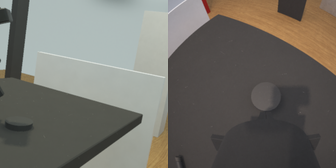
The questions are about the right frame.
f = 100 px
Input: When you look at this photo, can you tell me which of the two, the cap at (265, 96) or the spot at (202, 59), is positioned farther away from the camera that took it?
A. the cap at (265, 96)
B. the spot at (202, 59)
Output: B. the spot at (202, 59)
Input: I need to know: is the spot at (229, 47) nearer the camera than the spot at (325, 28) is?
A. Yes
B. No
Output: A. Yes
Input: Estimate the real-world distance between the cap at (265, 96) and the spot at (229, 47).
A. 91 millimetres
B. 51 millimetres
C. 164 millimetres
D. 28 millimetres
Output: C. 164 millimetres
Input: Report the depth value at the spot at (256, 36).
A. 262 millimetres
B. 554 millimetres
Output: A. 262 millimetres
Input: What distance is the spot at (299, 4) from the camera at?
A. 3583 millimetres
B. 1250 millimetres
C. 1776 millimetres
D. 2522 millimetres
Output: B. 1250 millimetres
